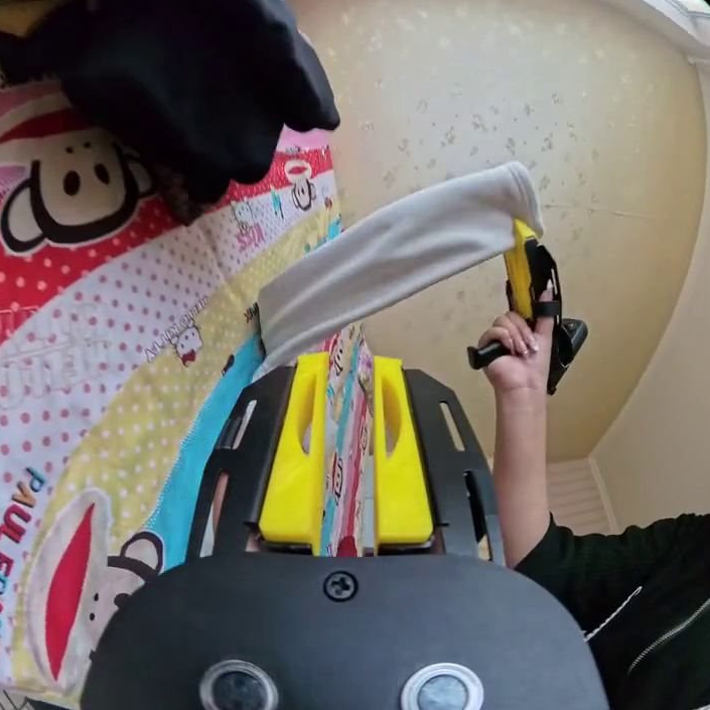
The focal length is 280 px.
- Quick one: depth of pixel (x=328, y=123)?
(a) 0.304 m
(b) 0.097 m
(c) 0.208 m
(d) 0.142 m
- a
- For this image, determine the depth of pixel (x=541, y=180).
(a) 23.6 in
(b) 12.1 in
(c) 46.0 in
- c
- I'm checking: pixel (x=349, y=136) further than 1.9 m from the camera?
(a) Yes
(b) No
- b
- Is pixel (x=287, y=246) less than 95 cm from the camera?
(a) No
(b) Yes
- b
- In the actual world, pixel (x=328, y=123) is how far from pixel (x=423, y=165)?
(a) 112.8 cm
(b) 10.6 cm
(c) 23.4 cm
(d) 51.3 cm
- a
